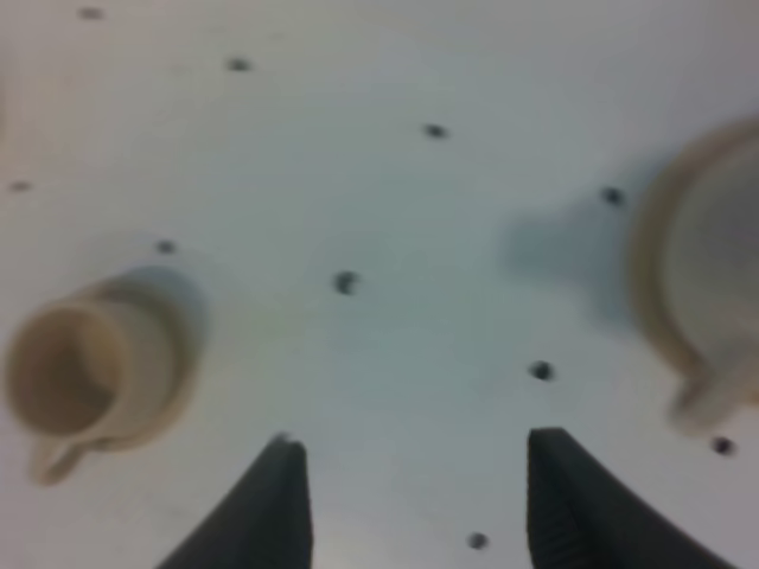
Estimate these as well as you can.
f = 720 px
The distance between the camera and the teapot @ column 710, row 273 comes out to 22.3 centimetres.
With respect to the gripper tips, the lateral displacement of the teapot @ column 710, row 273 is 10.1 centimetres right.
